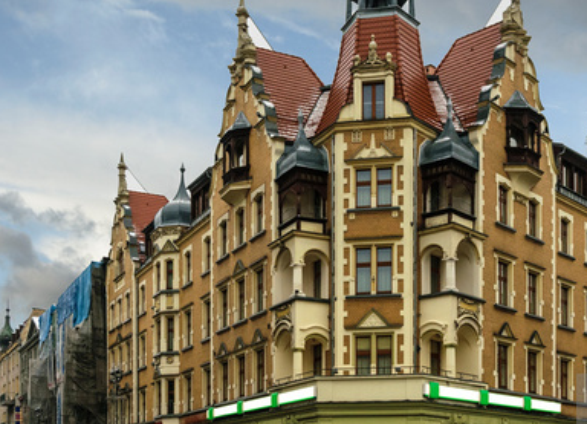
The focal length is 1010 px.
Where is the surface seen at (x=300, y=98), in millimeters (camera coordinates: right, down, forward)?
(341, -5589, 49724)

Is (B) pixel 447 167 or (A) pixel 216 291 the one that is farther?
(A) pixel 216 291

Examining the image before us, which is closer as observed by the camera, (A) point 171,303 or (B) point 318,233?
(B) point 318,233

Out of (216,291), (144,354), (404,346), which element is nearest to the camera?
(404,346)

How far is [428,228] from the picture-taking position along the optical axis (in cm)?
4179

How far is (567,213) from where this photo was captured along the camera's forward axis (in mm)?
50599

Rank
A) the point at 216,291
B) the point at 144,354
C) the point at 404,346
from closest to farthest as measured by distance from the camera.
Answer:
the point at 404,346 → the point at 216,291 → the point at 144,354

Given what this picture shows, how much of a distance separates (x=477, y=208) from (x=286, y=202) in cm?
834

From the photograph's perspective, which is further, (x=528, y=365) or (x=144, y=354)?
(x=144, y=354)

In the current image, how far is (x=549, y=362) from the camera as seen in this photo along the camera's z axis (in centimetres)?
4775

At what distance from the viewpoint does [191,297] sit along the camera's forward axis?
58.5 m

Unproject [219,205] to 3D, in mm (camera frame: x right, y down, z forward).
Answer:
(-3899, -333, 53499)

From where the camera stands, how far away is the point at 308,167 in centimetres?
4284

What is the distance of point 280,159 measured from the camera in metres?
44.7

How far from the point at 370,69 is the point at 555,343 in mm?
16466

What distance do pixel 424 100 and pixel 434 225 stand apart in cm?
710

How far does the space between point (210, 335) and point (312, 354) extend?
1230 centimetres

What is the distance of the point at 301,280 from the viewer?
42.8m

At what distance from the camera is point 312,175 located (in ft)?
142

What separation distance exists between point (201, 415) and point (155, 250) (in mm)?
13930

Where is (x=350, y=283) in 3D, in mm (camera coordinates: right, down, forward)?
(2381, 2970, 41971)

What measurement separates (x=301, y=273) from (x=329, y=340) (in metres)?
3.04

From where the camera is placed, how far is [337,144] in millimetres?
42654
